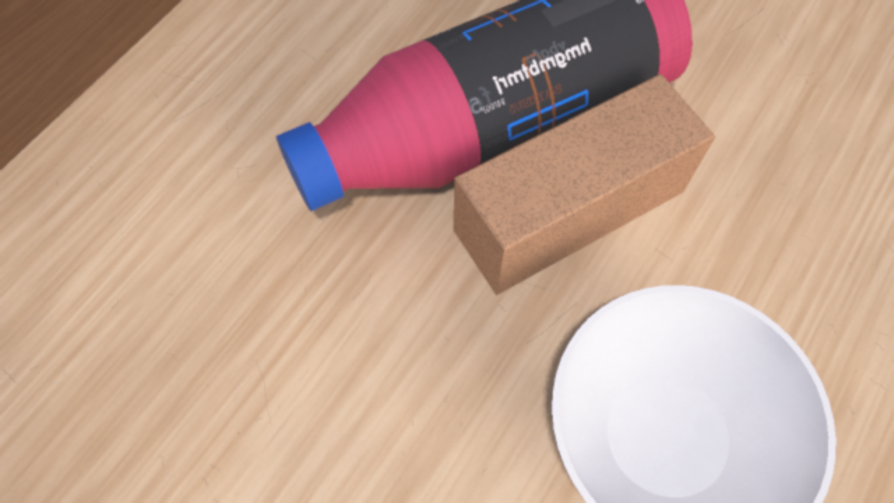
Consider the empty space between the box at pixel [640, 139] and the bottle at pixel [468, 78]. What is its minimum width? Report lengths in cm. 0.5 cm.
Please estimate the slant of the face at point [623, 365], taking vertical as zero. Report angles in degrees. 44°.
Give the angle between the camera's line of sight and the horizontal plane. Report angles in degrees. 65°.
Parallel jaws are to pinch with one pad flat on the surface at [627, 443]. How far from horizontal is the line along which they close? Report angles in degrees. 90°.
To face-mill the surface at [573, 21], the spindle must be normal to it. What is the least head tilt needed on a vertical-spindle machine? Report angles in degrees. 9°.
